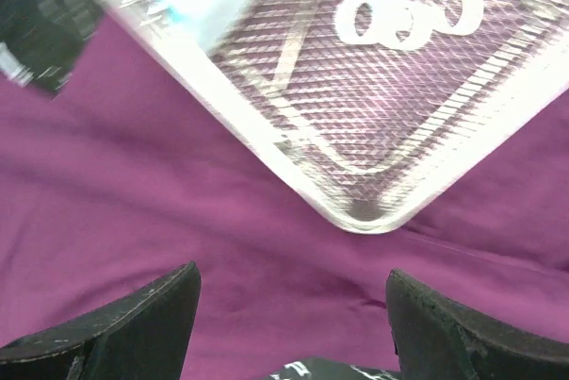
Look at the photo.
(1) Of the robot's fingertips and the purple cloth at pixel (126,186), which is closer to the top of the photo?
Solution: the purple cloth at pixel (126,186)
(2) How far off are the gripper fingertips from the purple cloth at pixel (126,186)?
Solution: 20.6 cm
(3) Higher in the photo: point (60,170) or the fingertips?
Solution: point (60,170)
